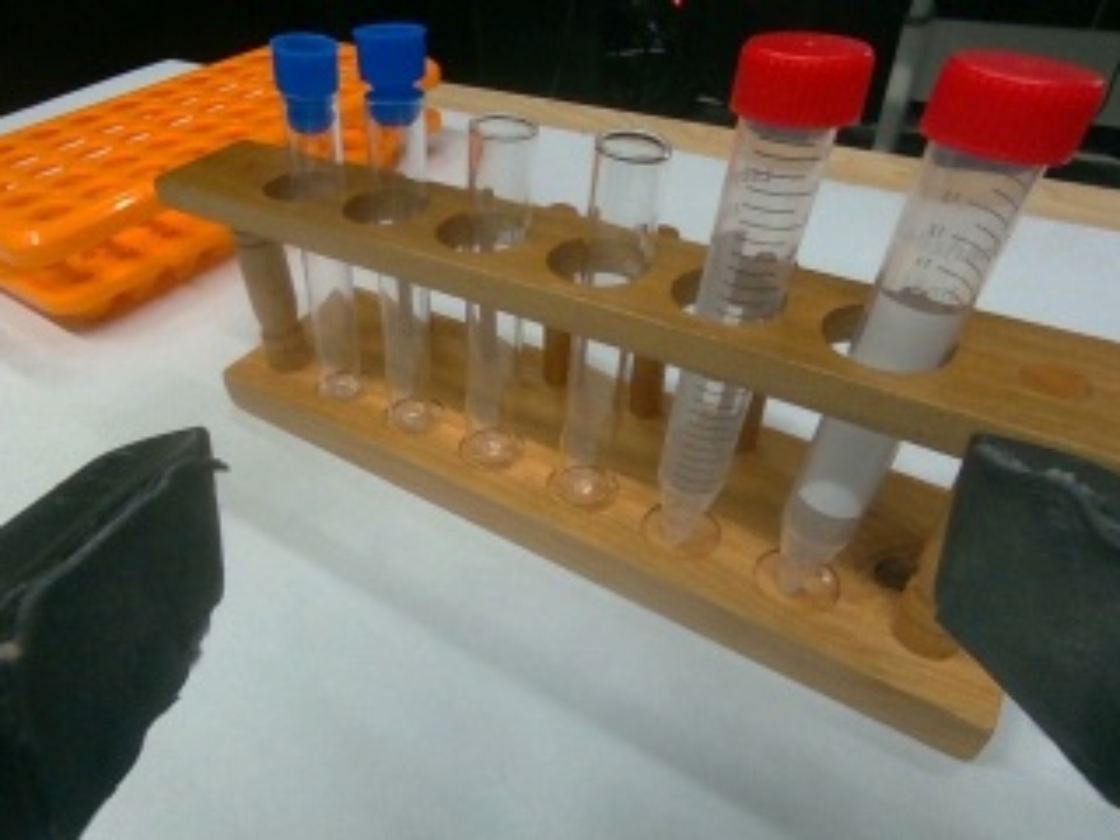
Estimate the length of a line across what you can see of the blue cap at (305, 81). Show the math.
Physical size ≈ 1.4 cm
Edge pixels: (278, 85), (338, 78)
Apparent size = √((338 - 278)² + (85 - 78)²) = 60 px
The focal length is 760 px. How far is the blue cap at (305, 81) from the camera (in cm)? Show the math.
Depth = focal length · physical size / apparent size = 760 · 1.4 / 60 = 17.7 cm
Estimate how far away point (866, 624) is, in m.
0.172
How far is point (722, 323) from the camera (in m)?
0.144
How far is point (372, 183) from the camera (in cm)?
19.1
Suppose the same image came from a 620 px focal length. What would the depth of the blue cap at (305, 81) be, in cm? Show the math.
Depth = focal length · physical size / apparent size = 620 · 1.4 / 60 = 14.5 cm
